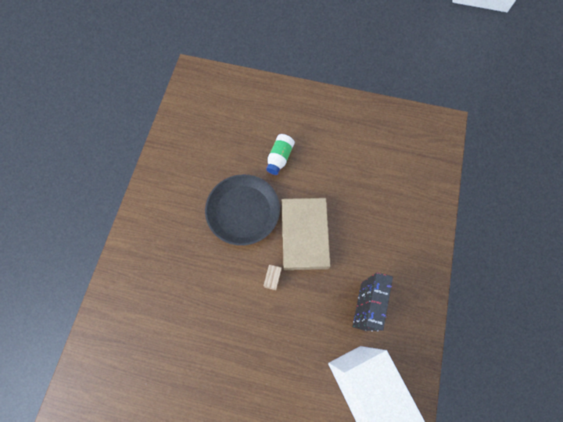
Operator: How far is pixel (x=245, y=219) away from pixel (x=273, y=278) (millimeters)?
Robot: 155 millimeters
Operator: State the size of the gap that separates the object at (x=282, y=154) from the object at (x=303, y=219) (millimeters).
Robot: 68 millimeters
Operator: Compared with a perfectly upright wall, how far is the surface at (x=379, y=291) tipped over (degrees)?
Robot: 90°
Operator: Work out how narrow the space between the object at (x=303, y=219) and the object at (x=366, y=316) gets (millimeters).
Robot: 77 millimeters
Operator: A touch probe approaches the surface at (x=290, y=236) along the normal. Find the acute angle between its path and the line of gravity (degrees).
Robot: 0°
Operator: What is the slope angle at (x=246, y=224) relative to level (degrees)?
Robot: 0°
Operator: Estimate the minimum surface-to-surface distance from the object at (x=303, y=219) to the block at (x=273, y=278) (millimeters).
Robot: 5 millimeters
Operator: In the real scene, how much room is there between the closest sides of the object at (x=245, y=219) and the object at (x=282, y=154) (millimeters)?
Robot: 27 millimeters
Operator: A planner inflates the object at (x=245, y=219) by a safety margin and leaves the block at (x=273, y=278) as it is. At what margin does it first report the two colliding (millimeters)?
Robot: 58 millimeters
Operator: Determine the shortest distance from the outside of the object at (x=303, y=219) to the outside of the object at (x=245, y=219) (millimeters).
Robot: 5 millimeters
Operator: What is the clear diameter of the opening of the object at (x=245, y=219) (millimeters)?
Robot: 163 millimeters
